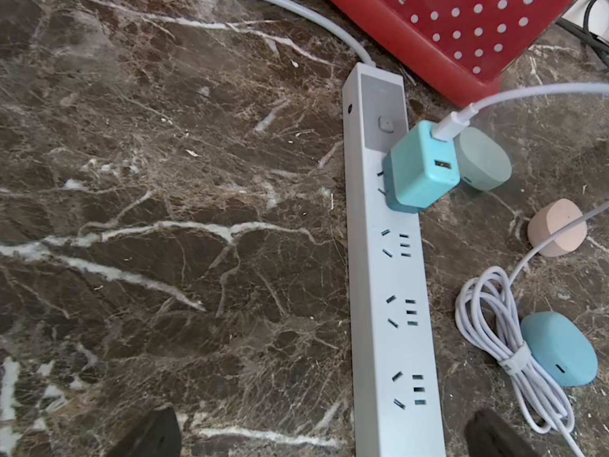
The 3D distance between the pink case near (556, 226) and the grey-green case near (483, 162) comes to 0.087 m.
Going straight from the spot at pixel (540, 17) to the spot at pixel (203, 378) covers 0.331 m.
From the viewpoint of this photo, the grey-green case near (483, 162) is 0.299 m away.
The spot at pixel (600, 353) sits 0.305 m from the camera.
